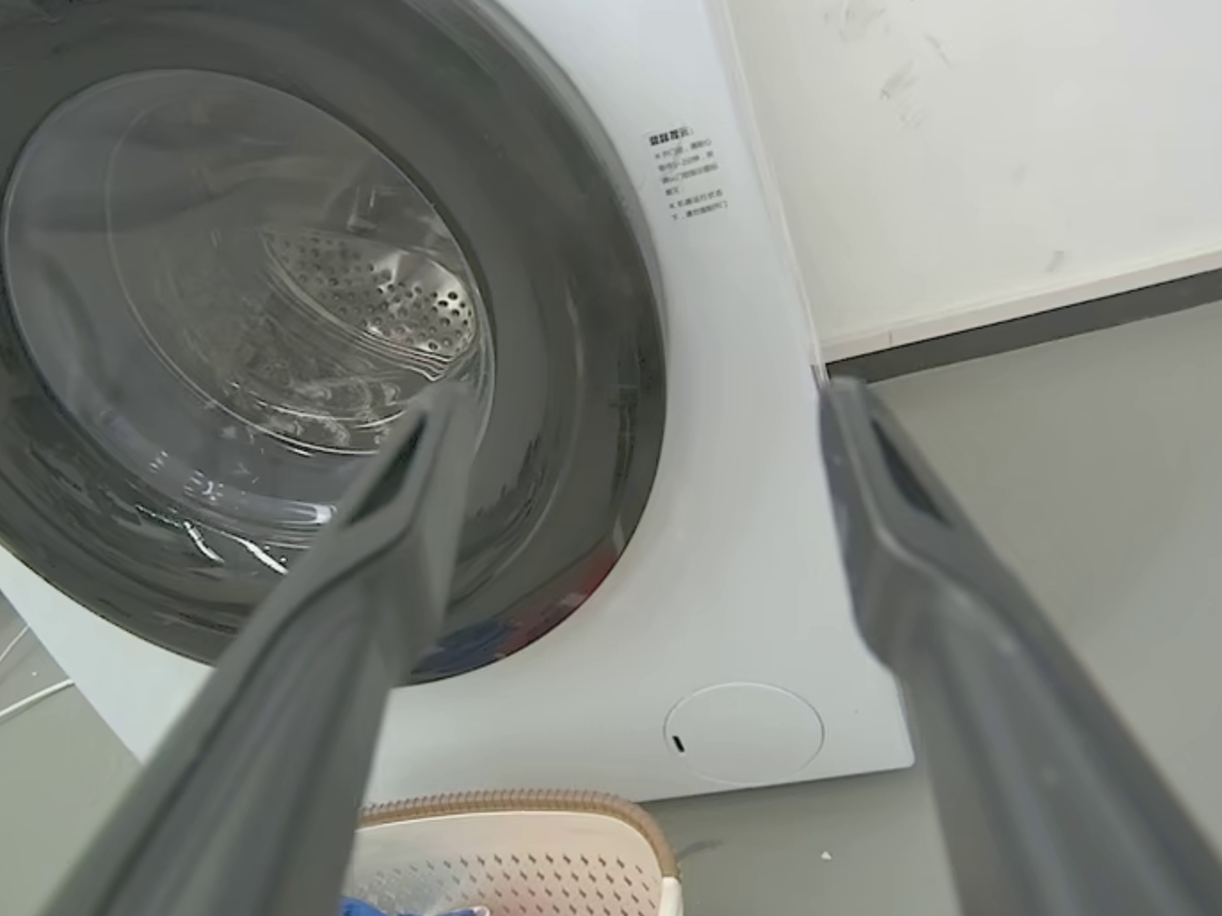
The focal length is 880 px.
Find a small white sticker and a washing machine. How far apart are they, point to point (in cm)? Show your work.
Small white sticker: at (689, 173), depth ≈ 44.5 cm
Washing machine: at (176, 40), depth ≈ 42.0 cm
Offset in the image plane ≈ 25.4 cm
Depth offset = 44.5 − 42.0 = 2.5 cm
Straight-line distance = √(offset in the image plane² + depth offset²) = √(25.4² + 2.5²) = 25.5 cm
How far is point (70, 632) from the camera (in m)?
0.660
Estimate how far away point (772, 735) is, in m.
0.636
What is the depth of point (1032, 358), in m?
1.091
